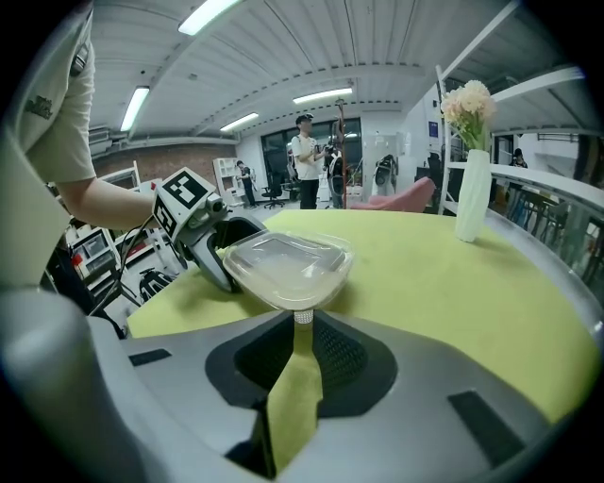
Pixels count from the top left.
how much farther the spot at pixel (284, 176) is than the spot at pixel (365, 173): 1.18 m
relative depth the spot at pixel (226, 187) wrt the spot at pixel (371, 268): 4.30 m
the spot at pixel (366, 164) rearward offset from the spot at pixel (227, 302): 3.35 m
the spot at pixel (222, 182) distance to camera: 4.32 m
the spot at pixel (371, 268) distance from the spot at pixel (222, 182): 5.40 m
